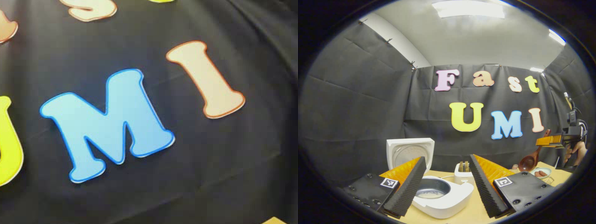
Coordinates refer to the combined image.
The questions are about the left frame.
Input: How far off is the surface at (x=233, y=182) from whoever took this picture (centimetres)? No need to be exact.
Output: Around 74 centimetres
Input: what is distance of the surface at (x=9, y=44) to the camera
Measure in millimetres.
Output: Around 754 millimetres
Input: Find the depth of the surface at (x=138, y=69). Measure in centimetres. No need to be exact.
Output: Around 80 centimetres
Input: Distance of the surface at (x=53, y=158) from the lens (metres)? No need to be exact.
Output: Around 0.69 metres
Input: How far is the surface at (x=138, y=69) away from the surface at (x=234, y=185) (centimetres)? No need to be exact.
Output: Around 51 centimetres
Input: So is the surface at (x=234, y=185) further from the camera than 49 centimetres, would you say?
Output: Yes
